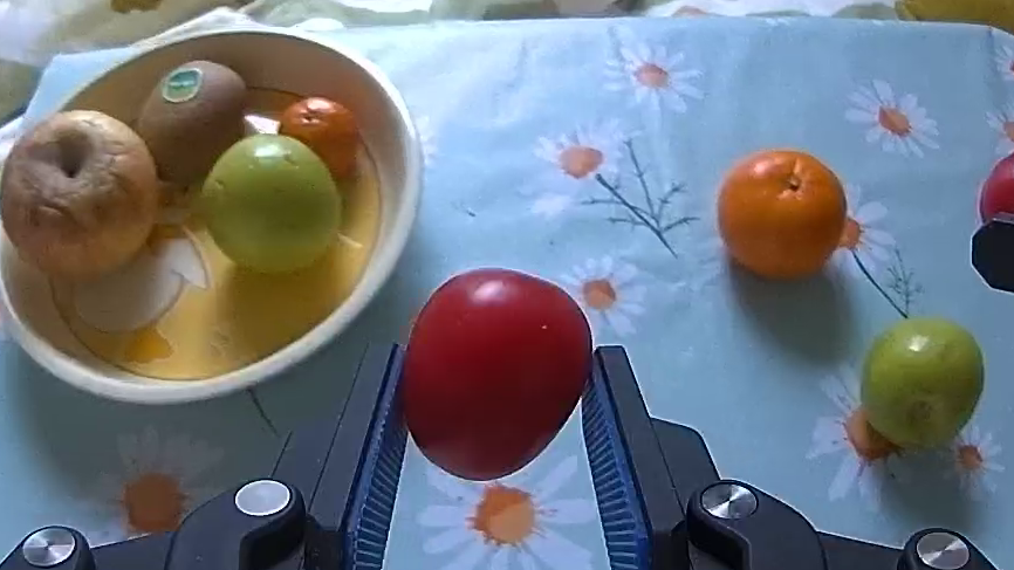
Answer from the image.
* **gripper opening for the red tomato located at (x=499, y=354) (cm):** 2.8
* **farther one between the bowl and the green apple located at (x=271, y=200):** bowl
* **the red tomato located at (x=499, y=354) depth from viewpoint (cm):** 10.6
